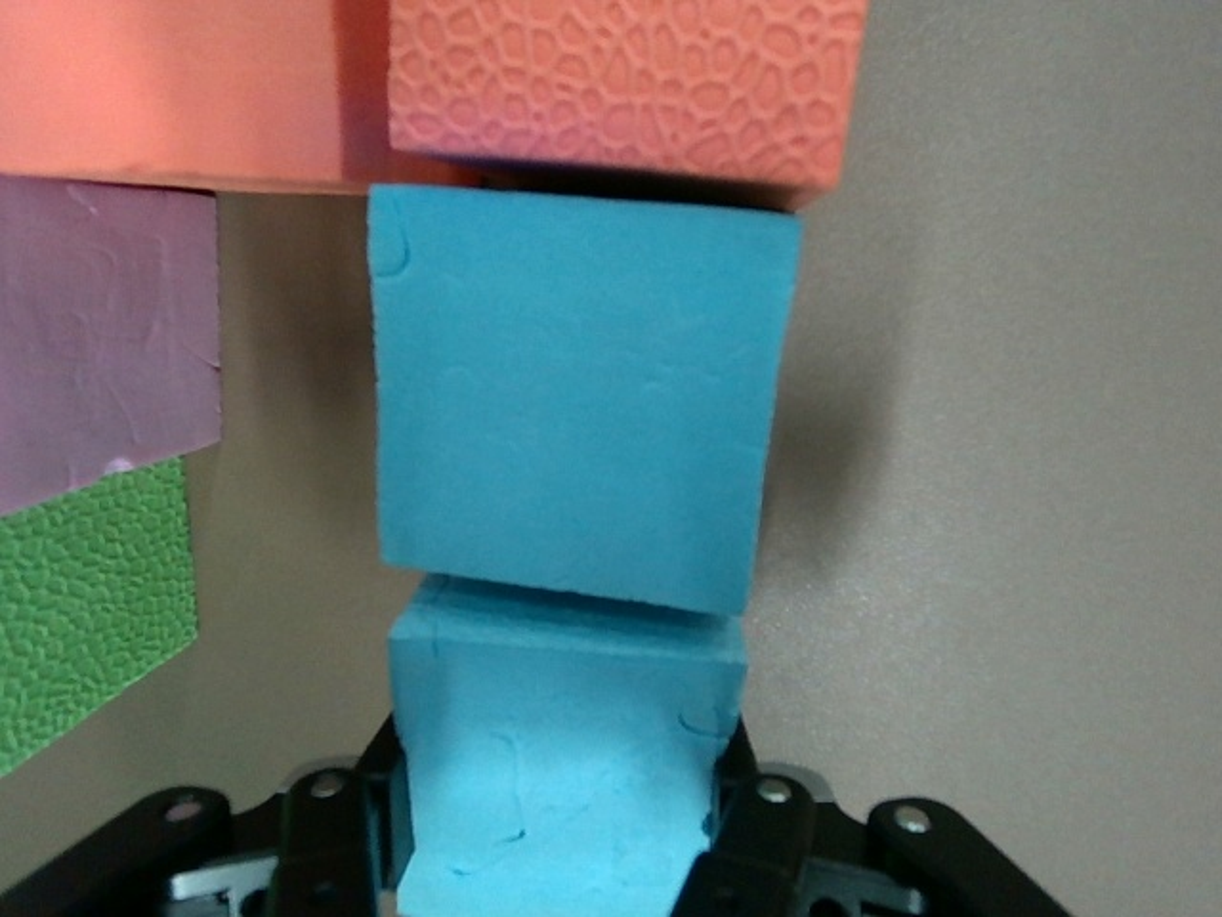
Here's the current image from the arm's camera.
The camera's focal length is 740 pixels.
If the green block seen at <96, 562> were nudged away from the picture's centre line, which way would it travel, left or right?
left
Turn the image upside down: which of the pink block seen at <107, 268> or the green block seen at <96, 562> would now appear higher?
the green block
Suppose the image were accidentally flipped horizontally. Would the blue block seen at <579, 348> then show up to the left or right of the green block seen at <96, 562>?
left
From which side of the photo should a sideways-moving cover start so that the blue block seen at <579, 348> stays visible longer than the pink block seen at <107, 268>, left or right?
left
